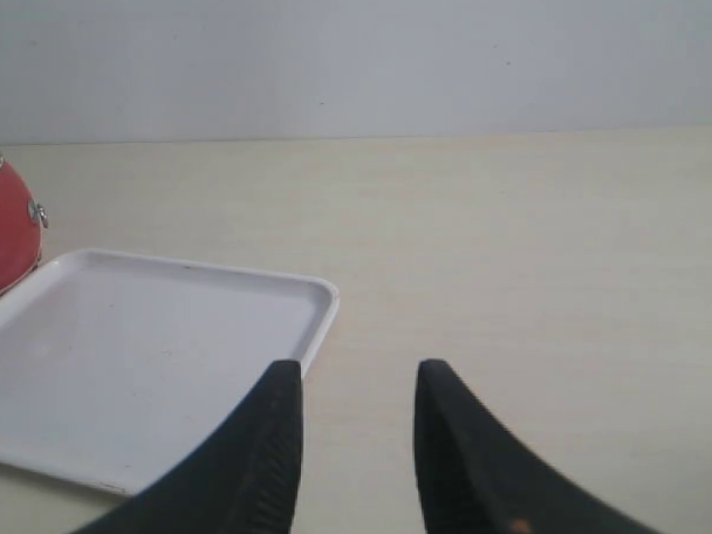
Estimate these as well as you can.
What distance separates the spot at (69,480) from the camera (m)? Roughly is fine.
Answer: 0.32 m
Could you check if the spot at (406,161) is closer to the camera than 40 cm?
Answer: no
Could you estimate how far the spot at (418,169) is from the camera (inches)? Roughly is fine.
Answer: 24 in
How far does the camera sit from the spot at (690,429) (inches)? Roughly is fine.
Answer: 13 in
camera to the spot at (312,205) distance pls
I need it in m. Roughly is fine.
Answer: 0.56 m
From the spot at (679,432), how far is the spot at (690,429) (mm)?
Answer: 7 mm
